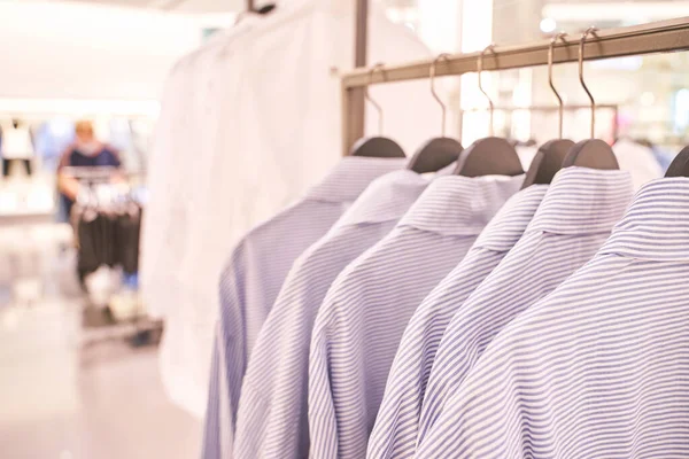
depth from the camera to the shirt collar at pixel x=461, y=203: approx. 1.27 metres
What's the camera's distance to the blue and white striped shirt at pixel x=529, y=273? approx. 1.12 metres
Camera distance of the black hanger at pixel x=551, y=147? approx. 1.23 metres
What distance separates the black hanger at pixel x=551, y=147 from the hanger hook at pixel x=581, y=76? approx. 0.09 metres
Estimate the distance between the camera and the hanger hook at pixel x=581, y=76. approx. 1.24 metres
